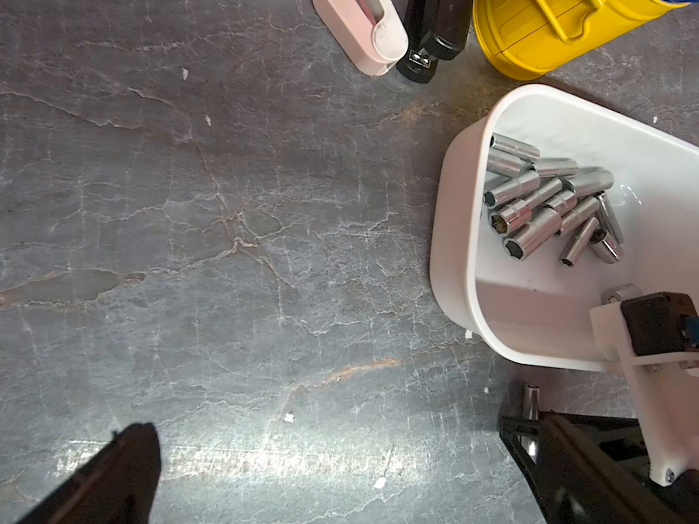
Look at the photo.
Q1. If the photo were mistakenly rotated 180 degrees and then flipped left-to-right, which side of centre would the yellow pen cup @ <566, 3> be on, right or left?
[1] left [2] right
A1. [2]

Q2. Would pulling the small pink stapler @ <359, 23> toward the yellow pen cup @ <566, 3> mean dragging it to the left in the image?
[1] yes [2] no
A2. [2]

